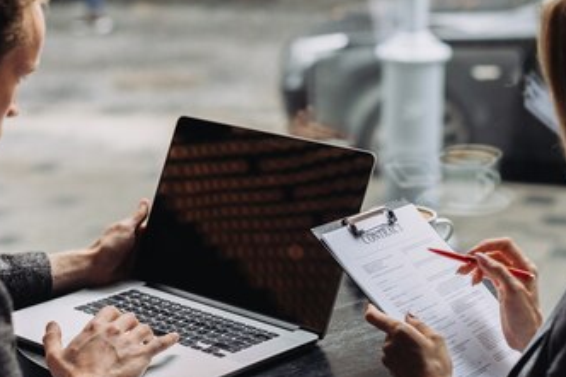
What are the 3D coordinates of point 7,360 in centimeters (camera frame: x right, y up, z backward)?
(-26, -16, -117)

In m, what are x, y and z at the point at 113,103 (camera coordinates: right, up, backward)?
(-1.03, 0.52, -7.62)

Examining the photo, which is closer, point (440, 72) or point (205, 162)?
point (205, 162)

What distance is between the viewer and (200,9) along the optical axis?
36.1 feet

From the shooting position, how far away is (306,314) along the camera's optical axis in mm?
1685

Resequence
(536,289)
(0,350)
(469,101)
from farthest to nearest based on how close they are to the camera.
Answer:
(469,101) → (536,289) → (0,350)

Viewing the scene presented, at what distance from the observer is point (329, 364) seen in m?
1.61

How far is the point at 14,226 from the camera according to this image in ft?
17.4

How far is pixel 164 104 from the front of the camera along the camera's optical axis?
7.69m

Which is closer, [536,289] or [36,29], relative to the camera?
[36,29]

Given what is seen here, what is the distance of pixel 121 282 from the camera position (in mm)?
1872

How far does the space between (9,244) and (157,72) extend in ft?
12.1

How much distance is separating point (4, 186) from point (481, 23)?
7.96ft

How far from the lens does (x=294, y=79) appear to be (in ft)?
17.9

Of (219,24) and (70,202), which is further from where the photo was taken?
(219,24)

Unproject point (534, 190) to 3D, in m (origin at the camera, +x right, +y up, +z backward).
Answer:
(0.94, -0.01, -4.55)

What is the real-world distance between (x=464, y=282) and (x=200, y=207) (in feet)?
1.37

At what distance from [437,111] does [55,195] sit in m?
1.94

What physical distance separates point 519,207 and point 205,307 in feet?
10.0

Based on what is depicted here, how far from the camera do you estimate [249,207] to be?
1.77m

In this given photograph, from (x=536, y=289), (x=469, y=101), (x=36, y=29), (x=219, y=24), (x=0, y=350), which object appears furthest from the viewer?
(x=219, y=24)

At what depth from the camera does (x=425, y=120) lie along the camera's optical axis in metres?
4.78

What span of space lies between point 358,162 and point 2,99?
19.2 inches
